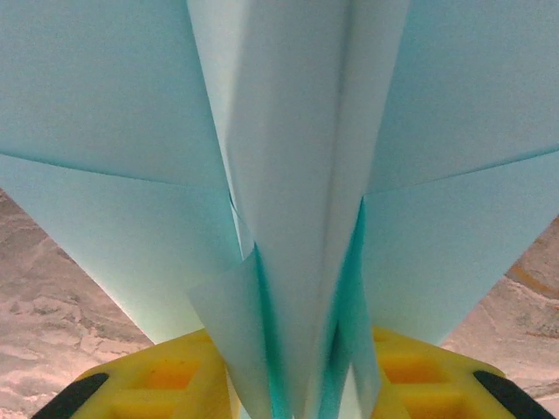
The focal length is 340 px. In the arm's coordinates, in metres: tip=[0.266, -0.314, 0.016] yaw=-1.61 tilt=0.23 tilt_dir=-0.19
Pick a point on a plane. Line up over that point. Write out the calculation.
Plane: pixel (288, 193)
Where the gripper would land: (288, 338)
Gap right in the image ≈ -0.001 m
Gap up in the image ≈ 0.041 m
Image right, in the arm's axes = (cos(yaw), sin(yaw)) = (cos(-1.61), sin(-1.61)) = (-0.039, -0.999)
Image up, in the arm's axes = (-sin(yaw), cos(yaw)) = (0.999, -0.039)
Move = gap right × image right + gap up × image up = -0.001 × (-0.039, -0.999) + 0.041 × (0.999, -0.039) = (0.041, -0.001) m
Goal = tip + move = (0.266, -0.314) + (0.041, -0.001) = (0.307, -0.315) m
Distance to move = √(0.041² + (-0.001)²) = 0.041 m
Lined up before moving (within 0.02 m)? 0.041 ≥ 0.02, so no
